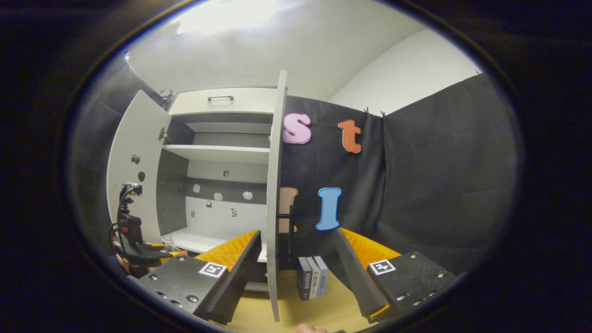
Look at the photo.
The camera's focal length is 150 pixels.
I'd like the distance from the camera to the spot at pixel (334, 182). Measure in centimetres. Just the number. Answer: 88.2
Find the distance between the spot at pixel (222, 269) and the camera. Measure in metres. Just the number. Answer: 0.064
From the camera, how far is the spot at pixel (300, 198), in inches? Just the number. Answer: 33.0
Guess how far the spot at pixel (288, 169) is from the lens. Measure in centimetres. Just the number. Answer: 84.4
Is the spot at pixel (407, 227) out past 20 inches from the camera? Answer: Yes
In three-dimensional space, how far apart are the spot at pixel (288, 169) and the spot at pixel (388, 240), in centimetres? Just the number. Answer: 84.8
